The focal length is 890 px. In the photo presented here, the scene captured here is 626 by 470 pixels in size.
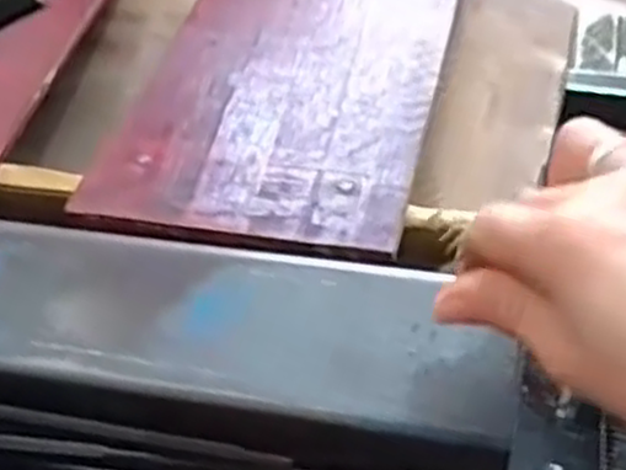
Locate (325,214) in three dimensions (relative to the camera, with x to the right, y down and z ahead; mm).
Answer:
(6, -10, 441)

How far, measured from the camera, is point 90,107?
612 mm

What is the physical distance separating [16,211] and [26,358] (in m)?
0.116

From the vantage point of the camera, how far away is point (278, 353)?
0.390 meters

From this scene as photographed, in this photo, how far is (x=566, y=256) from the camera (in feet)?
0.909

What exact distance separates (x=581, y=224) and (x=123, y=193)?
0.834ft

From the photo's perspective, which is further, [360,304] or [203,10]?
[203,10]

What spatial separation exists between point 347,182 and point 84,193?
0.134 m

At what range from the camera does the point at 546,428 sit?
0.343 m

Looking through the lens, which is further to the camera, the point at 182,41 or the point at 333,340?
the point at 182,41

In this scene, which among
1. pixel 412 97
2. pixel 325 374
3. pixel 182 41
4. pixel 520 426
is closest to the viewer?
pixel 520 426

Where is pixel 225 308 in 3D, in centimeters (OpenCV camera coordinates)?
(-4.0, 3.3, 40.6)

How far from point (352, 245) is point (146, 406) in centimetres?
12.2

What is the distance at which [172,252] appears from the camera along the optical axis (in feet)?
1.390

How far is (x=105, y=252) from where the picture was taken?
42.8 cm

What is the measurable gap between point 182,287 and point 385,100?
0.552 feet

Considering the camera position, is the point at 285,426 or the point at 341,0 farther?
the point at 341,0

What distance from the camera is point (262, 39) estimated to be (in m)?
0.553

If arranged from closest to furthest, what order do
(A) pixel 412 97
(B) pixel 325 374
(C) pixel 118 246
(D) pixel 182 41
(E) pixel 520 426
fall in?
(E) pixel 520 426 → (B) pixel 325 374 → (C) pixel 118 246 → (A) pixel 412 97 → (D) pixel 182 41

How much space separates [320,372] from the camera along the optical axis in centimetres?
38.4

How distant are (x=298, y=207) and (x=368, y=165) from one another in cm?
4.6

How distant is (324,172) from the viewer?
462 mm

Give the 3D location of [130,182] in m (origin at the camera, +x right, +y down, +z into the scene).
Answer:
(-0.094, -0.027, 0.461)
